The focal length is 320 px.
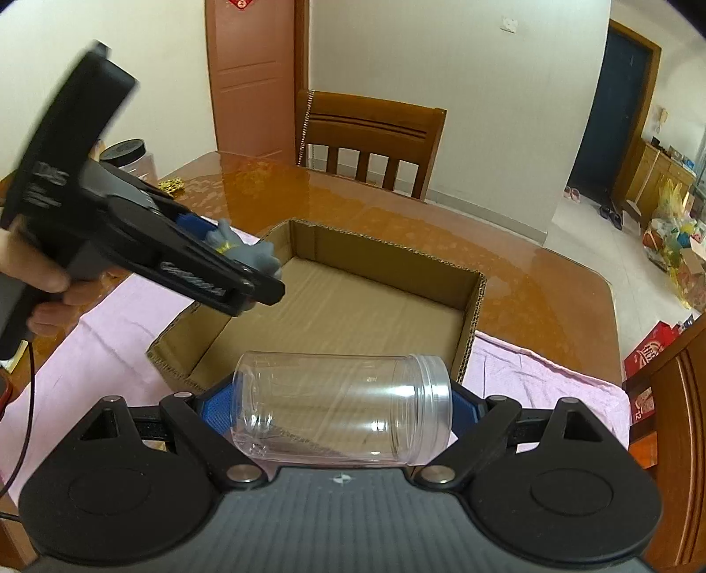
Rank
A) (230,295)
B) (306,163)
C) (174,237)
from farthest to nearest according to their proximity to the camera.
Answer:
(306,163)
(230,295)
(174,237)

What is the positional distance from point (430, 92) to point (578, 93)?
894mm

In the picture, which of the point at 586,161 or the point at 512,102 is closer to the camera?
the point at 512,102

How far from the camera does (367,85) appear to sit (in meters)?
1.765

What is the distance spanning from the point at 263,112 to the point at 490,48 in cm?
141.8

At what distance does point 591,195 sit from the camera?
2.604 m

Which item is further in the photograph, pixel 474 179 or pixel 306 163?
pixel 474 179

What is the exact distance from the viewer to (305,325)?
0.364 m

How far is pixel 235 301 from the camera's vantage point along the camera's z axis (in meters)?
0.162

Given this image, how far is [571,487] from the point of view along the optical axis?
44 millimetres

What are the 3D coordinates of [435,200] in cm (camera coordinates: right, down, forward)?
(64.1, -70.6, 212.5)

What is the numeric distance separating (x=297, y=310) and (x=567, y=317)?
0.388 meters

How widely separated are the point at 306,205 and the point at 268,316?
0.270m

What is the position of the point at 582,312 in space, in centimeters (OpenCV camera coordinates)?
(37.7, 1.5, 41.5)

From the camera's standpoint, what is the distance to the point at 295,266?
1.416 ft

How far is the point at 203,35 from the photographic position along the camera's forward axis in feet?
3.375

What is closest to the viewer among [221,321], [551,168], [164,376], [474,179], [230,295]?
[230,295]

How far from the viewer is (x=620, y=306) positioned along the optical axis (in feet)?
4.935

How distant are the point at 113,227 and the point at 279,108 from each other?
7.179 ft

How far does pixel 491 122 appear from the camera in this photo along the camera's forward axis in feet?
5.149

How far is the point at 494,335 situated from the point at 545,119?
1.751m

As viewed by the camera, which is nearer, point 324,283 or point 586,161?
point 324,283

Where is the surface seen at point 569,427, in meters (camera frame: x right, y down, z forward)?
(0.067, 0.037, 0.075)
